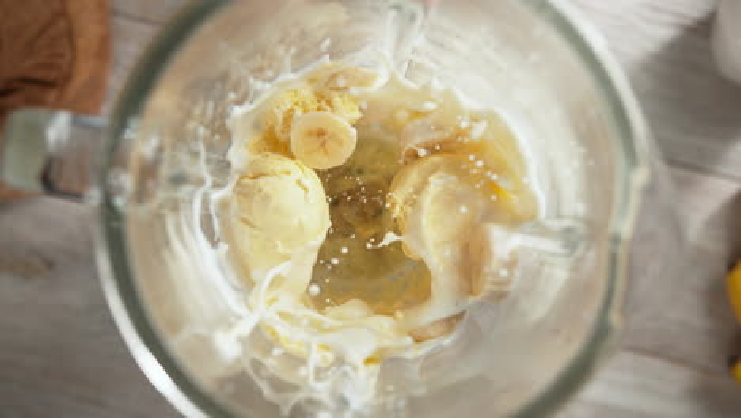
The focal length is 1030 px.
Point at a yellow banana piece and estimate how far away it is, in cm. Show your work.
Pixel: (322, 140)
Endpoints: (292, 133), (355, 144)
Size in pixels = √((355 - 292)² + (144 - 133)²) = 64 px
Real size ≈ 3.0 cm
Depth = focal length · real size / size in pixels = 1030 · 3.0 / 64 = 48.3 cm
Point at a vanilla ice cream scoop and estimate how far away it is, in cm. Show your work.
Pixel: (277, 211)
Endpoints: (269, 268), (285, 157)
Size in pixels = √((285 - 269)² + (268 - 157)²) = 112 px
Real size ≈ 5.2 cm
Depth = focal length · real size / size in pixels = 1030 · 5.2 / 112 = 47.8 cm
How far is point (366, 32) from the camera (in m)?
0.499
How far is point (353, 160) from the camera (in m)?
0.505
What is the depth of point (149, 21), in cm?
61.5
